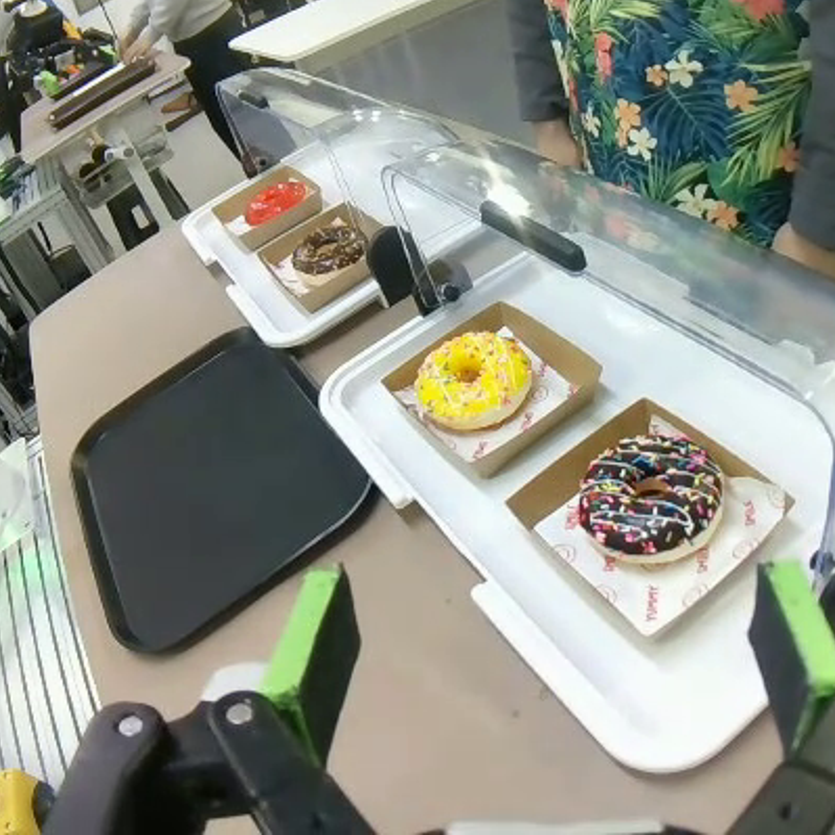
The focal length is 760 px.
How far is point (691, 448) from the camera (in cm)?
48.0
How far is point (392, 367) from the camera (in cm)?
67.2
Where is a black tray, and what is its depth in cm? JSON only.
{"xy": [214, 480], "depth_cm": 64.0}
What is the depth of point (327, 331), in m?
0.762
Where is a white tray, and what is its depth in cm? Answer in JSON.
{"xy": [664, 700], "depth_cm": 39.8}
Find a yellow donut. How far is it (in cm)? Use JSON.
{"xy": [474, 384], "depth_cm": 59.8}
